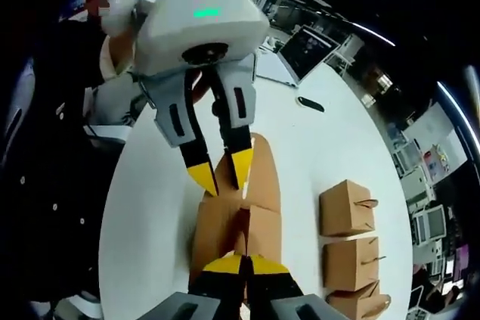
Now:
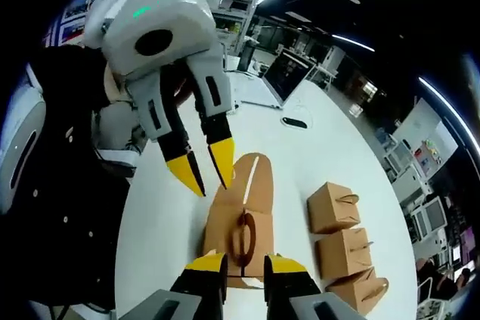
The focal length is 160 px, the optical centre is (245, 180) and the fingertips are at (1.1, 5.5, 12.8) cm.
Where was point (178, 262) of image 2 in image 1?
[164, 256]
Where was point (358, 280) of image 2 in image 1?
[363, 295]
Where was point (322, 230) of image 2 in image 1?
[334, 234]
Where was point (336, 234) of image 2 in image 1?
[349, 242]
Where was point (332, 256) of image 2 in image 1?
[339, 265]
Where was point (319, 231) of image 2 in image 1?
[330, 234]
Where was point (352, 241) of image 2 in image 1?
[365, 253]
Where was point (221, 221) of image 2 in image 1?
[216, 215]
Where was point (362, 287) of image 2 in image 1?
[365, 303]
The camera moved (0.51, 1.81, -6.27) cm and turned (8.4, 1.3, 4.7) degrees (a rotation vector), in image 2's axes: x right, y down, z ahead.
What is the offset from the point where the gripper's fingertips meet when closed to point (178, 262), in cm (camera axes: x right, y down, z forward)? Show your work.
In image 1: (164, 256)
Lens distortion: too large to triangulate
Estimated depth ≈ 23.1 cm
Right of the camera ≈ -11.6 cm
Down from the camera ≈ 14.1 cm
Offset = (right, down, depth) − fingertips = (-11.6, 14.1, 23.1) − (1.1, 5.5, 12.8) = (-12.7, 8.6, 10.3) cm
Between the fingers? no
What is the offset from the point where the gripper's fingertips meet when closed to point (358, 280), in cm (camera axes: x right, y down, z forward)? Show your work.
In image 1: (363, 295)
Lens distortion: too large to triangulate
Estimated depth ≈ 20.5 cm
Right of the camera ≈ 22.0 cm
Down from the camera ≈ 19.4 cm
Offset = (right, down, depth) − fingertips = (22.0, 19.4, 20.5) − (1.1, 5.5, 12.8) = (20.9, 13.9, 7.7) cm
Between the fingers? no
